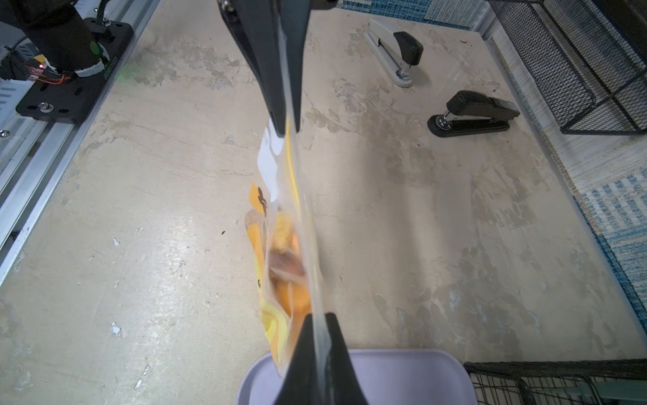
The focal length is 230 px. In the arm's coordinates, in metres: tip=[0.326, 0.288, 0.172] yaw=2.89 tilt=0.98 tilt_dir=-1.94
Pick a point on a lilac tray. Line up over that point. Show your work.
Lilac tray: pixel (407, 376)
Where the gripper would land: (294, 334)
Offset right in the picture ≈ 0.117 m
Offset up in the picture ≈ -0.033 m
Picture right, in the arm's axes = (cos(yaw), sin(yaw)) = (cos(2.89), sin(2.89)) = (-0.969, 0.249)
Picture up, in the arm's axes = (-sin(yaw), cos(yaw)) = (-0.249, -0.969)
Move = offset right · picture right + offset up · picture up = 0.117 · (-0.969, 0.249) + (-0.033) · (-0.249, -0.969) = (-0.105, 0.061) m
New position = tip + move = (0.326, 0.288) + (-0.105, 0.061) = (0.221, 0.349) m
Distance to move = √((-0.105)² + 0.061²) = 0.121 m
Lined up to begin with (within 0.02 m)? 0.121 ≥ 0.02, so no
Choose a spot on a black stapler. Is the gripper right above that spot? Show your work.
Black stapler: pixel (477, 113)
Where the gripper would land: (294, 334)
Offset right in the picture ≈ 0.265 m
Offset up in the picture ≈ 0.290 m
Picture right, in the arm's axes = (cos(yaw), sin(yaw)) = (cos(2.89), sin(2.89)) = (-0.969, 0.249)
Picture up, in the arm's axes = (-sin(yaw), cos(yaw)) = (-0.249, -0.969)
Move = offset right · picture right + offset up · picture up = 0.265 · (-0.969, 0.249) + 0.290 · (-0.249, -0.969) = (-0.329, -0.215) m
New position = tip + move = (0.326, 0.288) + (-0.329, -0.215) = (-0.003, 0.073) m
Distance to move = √((-0.329)² + (-0.215)²) = 0.393 m
Lined up (within 0.02 m)? 0.393 ≥ 0.02, so no
